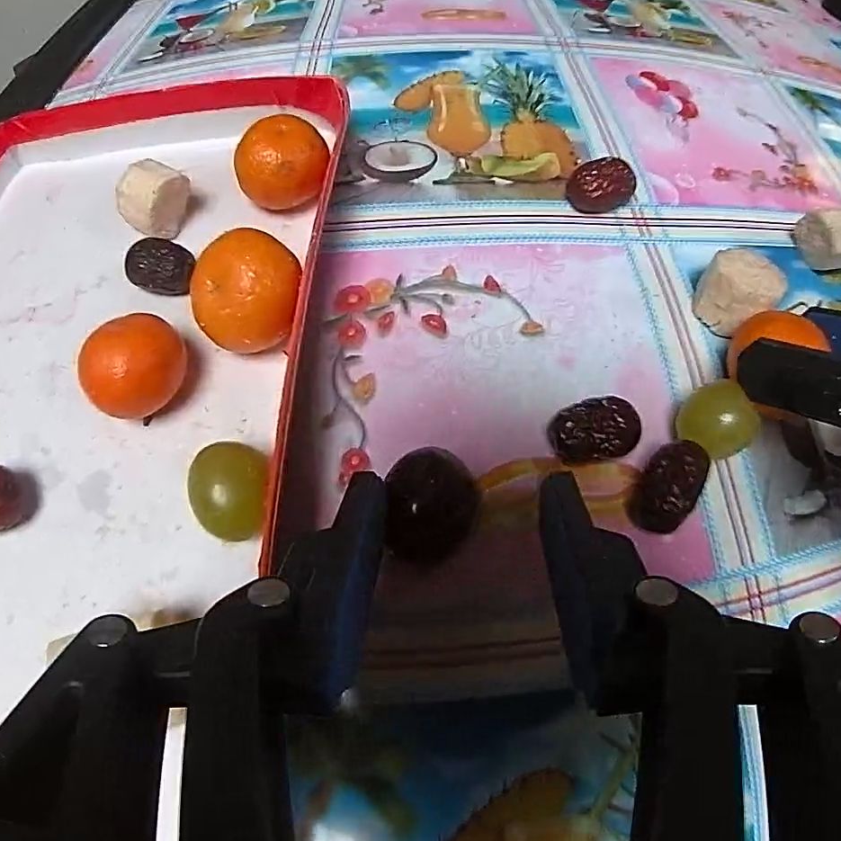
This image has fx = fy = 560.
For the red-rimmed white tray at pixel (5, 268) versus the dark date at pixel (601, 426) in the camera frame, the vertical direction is up.
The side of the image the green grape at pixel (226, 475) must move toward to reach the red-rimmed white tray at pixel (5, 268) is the left.
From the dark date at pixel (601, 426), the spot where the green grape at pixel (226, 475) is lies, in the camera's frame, 9.6 cm left, 0.9 cm down and 2.4 cm back.
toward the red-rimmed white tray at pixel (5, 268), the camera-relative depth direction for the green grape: farther
